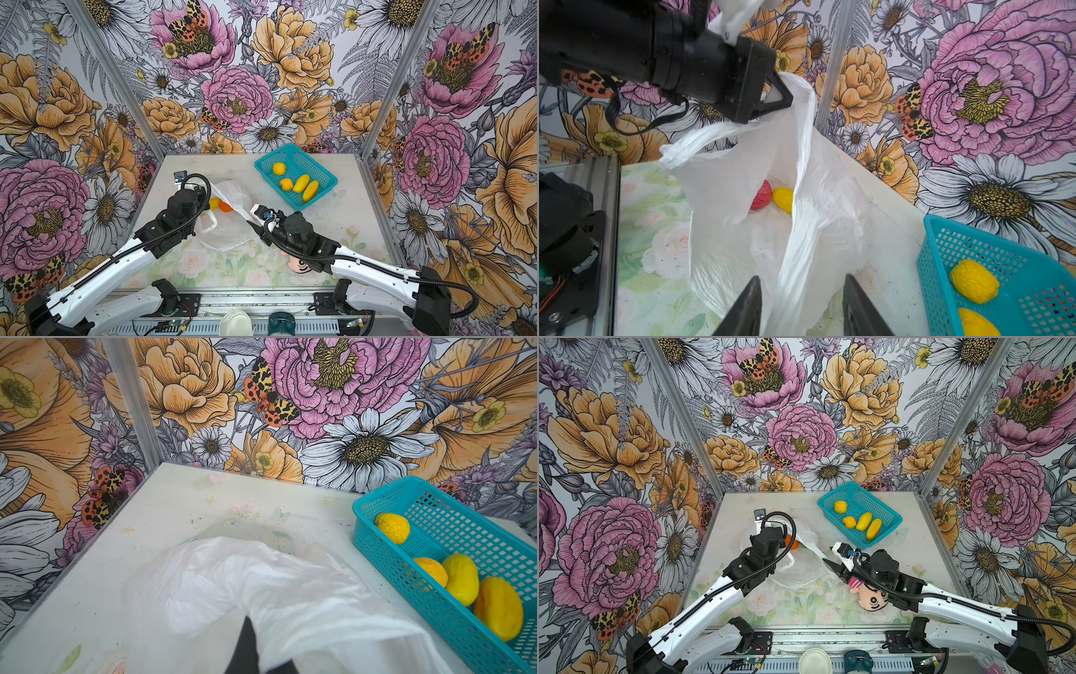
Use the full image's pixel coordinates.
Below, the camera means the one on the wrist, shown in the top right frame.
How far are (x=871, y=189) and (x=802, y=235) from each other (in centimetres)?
51.0

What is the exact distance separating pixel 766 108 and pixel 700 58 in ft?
0.277

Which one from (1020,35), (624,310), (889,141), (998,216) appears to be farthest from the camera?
(889,141)

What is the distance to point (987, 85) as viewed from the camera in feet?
1.418

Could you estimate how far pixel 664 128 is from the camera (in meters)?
0.553

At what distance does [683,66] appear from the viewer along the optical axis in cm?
14.5

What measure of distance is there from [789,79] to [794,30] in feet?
1.641

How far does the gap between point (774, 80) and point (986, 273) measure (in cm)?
49.3

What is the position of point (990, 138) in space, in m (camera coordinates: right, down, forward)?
(0.446, -0.088, 0.445)

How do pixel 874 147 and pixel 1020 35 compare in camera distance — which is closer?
pixel 1020 35

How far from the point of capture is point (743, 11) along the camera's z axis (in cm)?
16.3

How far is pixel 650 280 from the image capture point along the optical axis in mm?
313

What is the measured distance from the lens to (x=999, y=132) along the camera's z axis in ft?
1.414

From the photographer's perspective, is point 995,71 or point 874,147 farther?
point 874,147

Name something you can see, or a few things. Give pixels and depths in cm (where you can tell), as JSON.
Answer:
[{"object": "yellow fruit", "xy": [784, 199], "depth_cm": 46.8}, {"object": "plastic bag", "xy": [728, 189]}, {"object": "table", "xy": [655, 204], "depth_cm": 42.6}, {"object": "reddish fruit", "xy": [761, 194]}]

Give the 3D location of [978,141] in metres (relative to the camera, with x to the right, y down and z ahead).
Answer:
(0.435, -0.084, 0.462)

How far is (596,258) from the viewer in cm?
31.7

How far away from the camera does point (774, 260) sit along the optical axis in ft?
1.236
